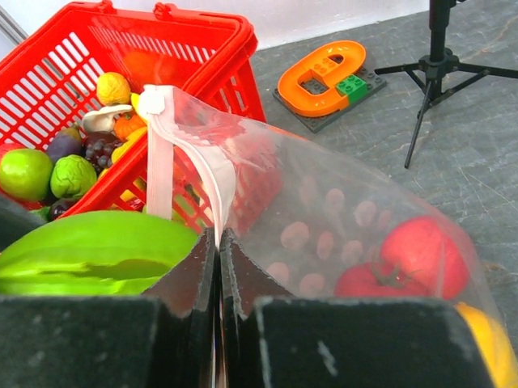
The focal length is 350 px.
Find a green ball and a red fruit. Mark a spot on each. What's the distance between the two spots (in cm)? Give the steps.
Green ball: pixel (74, 175), depth: about 50.7 cm
Red fruit: pixel (5, 147), depth: about 54.9 cm
Gap in the image plane: about 13.6 cm
Depth gap = 54.9 - 50.7 = 4.2 cm
Total distance = sqrt(gap in the image plane^2 + depth gap^2) = sqrt(13.6^2 + 4.2^2) = 14.2 cm
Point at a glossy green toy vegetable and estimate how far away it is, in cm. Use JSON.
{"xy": [98, 252], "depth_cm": 14.2}
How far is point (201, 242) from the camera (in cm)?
12.3
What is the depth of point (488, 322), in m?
0.277
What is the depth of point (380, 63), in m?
0.537
